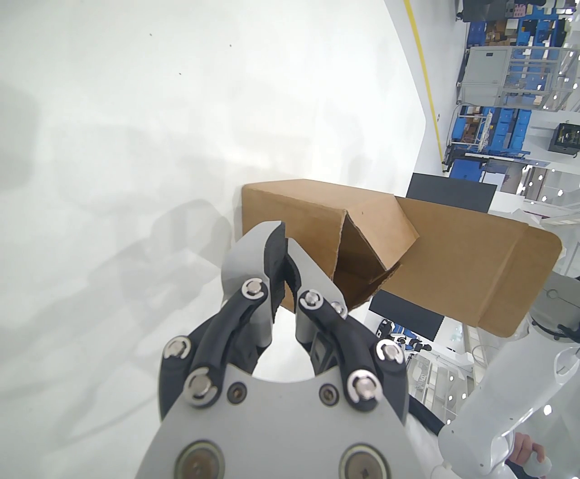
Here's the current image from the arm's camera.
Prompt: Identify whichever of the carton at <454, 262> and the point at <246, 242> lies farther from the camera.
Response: the carton at <454, 262>

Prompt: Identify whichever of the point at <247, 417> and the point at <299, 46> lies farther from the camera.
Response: the point at <299, 46>

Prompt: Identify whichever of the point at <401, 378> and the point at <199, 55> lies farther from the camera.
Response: the point at <199, 55>

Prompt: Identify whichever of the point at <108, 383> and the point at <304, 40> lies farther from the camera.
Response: the point at <304, 40>

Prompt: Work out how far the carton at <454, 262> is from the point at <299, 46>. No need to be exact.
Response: 19 cm

